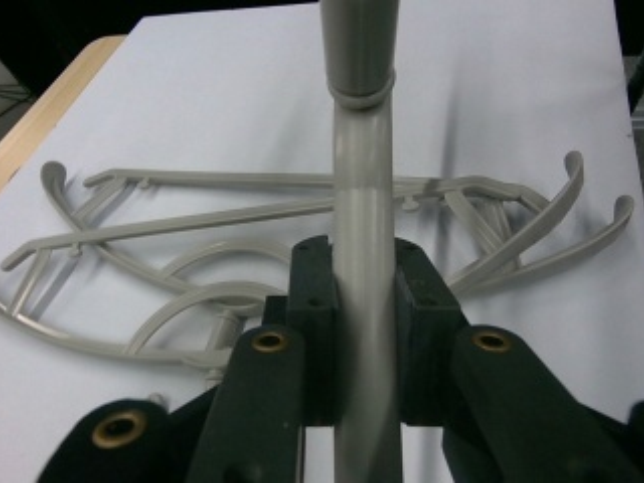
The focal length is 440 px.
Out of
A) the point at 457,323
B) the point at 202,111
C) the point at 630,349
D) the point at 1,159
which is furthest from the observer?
the point at 1,159

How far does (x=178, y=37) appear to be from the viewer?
0.47 metres

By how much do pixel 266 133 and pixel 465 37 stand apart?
0.633 feet

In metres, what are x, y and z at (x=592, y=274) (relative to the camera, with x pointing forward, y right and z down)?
(0.234, 0.145, 0.018)

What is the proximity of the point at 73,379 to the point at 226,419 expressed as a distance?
0.25 metres

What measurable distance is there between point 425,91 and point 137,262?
9.92 inches

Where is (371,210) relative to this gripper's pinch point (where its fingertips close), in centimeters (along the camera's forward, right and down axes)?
(-1.6, 0.2, -1.3)

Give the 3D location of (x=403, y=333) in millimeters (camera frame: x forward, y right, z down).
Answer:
(82, 15, 17)

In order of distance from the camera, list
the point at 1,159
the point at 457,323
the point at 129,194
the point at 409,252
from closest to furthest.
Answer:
the point at 457,323 → the point at 409,252 → the point at 129,194 → the point at 1,159

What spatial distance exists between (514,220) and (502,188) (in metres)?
0.02

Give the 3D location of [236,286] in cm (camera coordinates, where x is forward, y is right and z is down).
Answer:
(26.7, -5.3, 2.8)

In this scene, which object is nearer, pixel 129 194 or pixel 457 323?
pixel 457 323

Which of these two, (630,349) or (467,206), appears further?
(467,206)

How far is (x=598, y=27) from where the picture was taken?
1.139 ft

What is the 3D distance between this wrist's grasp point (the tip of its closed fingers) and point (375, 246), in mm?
19

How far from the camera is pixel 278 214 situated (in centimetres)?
29.5

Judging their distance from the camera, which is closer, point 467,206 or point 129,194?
point 467,206

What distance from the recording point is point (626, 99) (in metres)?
0.30

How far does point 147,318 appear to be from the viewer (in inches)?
10.77

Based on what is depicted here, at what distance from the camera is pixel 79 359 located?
10.49 inches

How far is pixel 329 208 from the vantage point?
292 millimetres

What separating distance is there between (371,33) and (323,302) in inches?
2.07

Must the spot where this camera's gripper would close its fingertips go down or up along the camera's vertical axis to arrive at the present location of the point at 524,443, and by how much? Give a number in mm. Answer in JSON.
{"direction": "down", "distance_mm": 17}

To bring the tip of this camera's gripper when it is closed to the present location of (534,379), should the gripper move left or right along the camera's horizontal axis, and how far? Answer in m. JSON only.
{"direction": "right", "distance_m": 0.021}

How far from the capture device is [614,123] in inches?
11.44

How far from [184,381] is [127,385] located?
35mm

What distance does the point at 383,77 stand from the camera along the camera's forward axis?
9.5 centimetres
